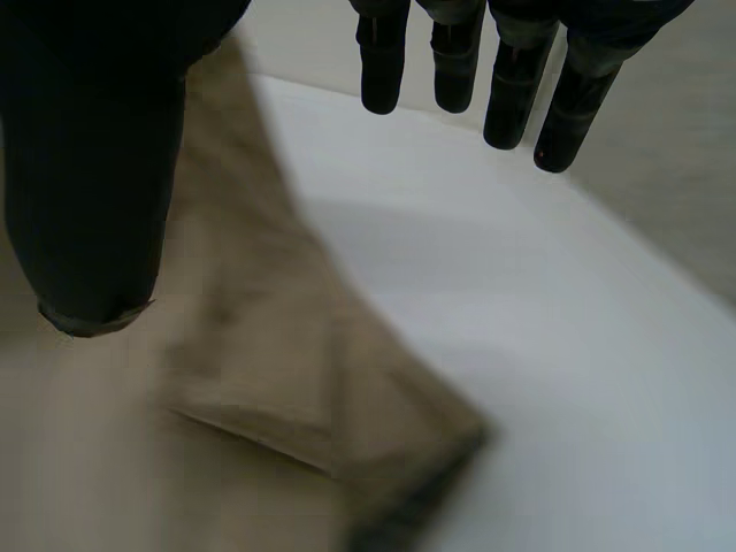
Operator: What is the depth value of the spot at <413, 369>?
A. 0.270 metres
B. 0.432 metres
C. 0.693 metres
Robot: A
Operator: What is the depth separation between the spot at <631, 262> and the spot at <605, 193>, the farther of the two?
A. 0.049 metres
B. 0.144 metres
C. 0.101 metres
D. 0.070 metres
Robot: B
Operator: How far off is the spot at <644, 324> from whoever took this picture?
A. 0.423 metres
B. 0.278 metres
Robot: A
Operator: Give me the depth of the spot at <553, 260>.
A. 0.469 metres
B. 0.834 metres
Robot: A
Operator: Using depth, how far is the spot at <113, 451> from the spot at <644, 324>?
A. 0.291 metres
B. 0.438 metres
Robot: B
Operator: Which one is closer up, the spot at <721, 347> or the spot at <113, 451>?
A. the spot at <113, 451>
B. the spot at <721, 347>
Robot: A
